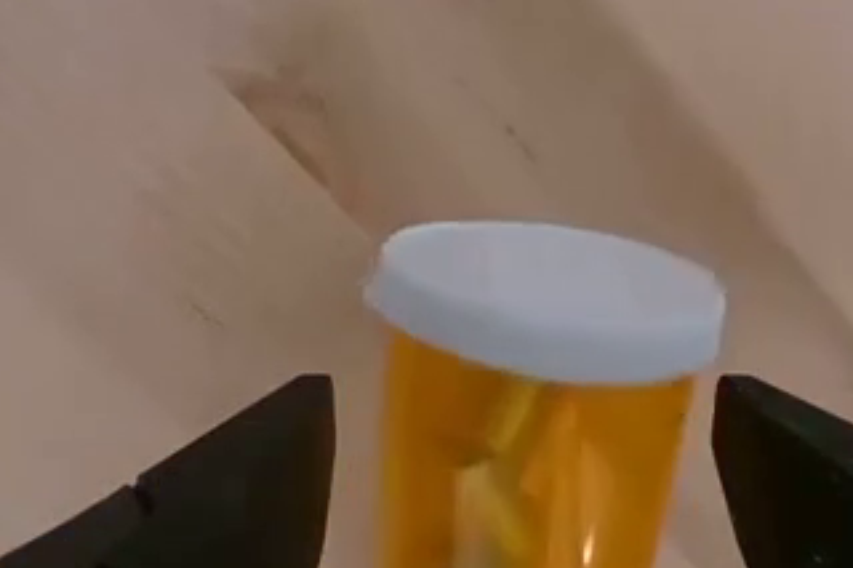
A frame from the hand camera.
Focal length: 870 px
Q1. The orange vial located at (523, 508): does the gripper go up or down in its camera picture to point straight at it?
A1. Down.

